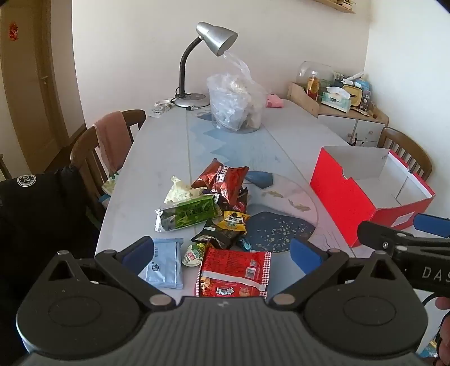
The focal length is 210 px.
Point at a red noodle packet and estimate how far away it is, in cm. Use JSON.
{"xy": [235, 271], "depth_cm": 29.0}
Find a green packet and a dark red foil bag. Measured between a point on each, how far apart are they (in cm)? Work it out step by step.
Green packet: pixel (187, 214), depth ≈ 37.5 cm
Dark red foil bag: pixel (222, 178), depth ≈ 39.1 cm
Difference in the image plane ≈ 9.0 cm
Depth difference = 39.1 − 37.5 = 1.6 cm
Total distance = √(difference in the image plane² + depth difference²) = √(9.0² + 1.6²) = 9.1 cm
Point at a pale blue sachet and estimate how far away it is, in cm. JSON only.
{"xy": [164, 262], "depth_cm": 30.8}
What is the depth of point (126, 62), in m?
0.902
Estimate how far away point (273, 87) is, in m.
1.129
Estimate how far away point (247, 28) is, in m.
0.895
